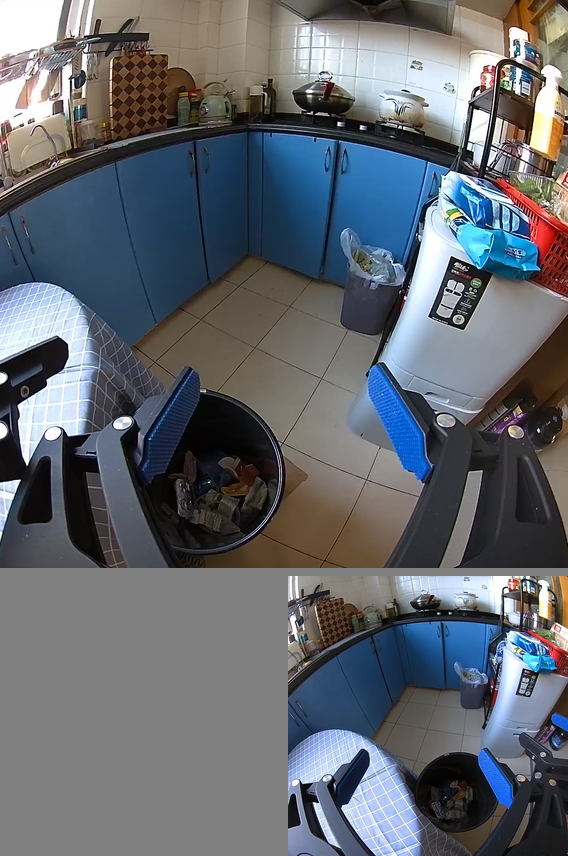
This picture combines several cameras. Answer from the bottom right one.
The distance between the camera and the black trash bin at (456, 794) comes out to 460 mm.
Out of the tiled kitchen floor at (424, 722) and the spot at pixel (336, 716), the one further from the camera is the tiled kitchen floor at (424, 722).
The spot at pixel (451, 804) sits 423 mm from the camera.
The range from the camera to the spot at pixel (443, 762) is 364 mm.
In this image, the depth of the spot at pixel (520, 711) is roughly 539 mm.
